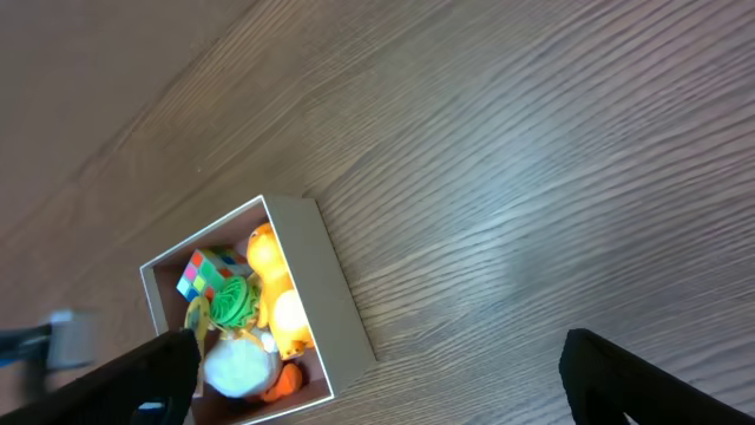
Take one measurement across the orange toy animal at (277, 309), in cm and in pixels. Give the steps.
Actual span ≈ 12.5 cm
Edge pixels: (251, 238), (295, 356)
Span in the image = √((295 - 251)² + (356 - 238)²) = 126 px
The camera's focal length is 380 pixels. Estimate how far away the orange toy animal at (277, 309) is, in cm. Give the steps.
Distance from the camera = focal length × actual span / span in the image = 380 × 12.5 / 126 = 37.7 cm
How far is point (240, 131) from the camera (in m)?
0.494
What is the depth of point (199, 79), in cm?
52.6
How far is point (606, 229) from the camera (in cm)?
32.2
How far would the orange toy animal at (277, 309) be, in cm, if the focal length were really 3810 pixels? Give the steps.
Distance from the camera = focal length × actual span / span in the image = 3810 × 12.5 / 126 = 378.0 cm
